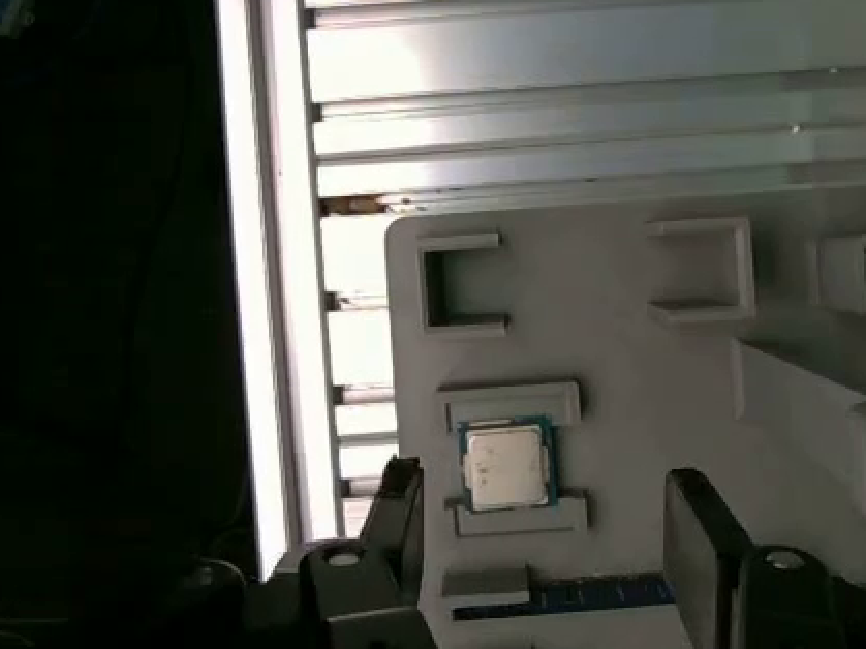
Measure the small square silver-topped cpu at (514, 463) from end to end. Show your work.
True size ≈ 3.5 cm
Edge pixels: (464, 468), (550, 460)
Apparent size = √((550 − 464)² + (468 − 460)²) = 86 px
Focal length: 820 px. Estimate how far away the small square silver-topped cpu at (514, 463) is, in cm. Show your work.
Depth = focal length × true size / apparent size = 820 × 3.5 / 86 = 33.4 cm
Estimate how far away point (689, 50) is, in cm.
34.8
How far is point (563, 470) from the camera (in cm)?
34.3
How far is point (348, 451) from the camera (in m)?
0.35
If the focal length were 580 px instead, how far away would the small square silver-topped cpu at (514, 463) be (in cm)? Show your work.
Depth = focal length × true size / apparent size = 580 × 3.5 / 86 = 23.6 cm
